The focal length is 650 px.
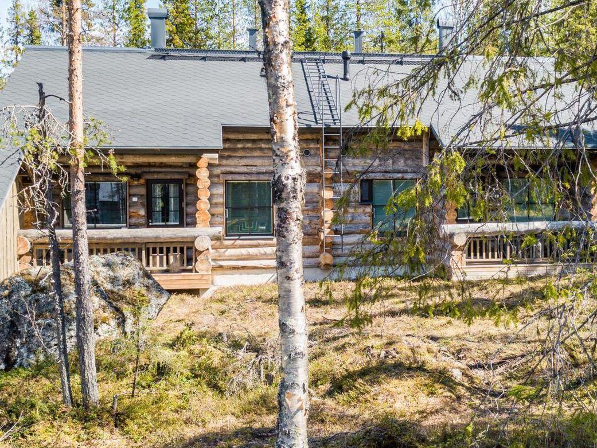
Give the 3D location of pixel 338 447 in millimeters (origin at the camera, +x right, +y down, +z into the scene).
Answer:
(566, 2983, 8798)

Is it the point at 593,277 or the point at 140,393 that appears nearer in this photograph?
the point at 593,277

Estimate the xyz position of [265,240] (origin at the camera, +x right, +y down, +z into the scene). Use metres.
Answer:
(-0.83, 0.45, 18.52)

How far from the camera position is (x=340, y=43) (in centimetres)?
4073

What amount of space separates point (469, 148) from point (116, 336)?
29.7 ft

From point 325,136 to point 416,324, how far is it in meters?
7.06

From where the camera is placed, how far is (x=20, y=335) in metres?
12.4

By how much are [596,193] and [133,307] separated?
9553 mm

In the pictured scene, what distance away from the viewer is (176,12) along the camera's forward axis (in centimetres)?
4136

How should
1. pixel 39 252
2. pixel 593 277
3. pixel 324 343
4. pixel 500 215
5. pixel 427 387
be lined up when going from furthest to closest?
1. pixel 39 252
2. pixel 324 343
3. pixel 427 387
4. pixel 500 215
5. pixel 593 277

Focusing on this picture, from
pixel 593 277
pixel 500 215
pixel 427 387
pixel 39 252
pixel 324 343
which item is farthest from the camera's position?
pixel 39 252

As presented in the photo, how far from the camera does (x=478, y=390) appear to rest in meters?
10.1

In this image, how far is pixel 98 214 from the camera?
1874 cm

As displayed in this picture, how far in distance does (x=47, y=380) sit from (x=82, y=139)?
13.8 feet

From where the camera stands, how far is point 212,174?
18267mm

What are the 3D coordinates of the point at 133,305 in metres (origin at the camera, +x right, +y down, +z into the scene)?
(-3.09, 1.54, 13.21)

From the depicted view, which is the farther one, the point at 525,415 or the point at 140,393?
the point at 140,393

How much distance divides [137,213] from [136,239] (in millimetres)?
1703

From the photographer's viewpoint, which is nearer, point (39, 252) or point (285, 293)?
point (285, 293)

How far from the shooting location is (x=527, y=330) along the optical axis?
1200cm

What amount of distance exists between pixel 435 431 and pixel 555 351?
4.52 m

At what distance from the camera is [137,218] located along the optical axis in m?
18.3

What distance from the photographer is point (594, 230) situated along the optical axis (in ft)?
14.9
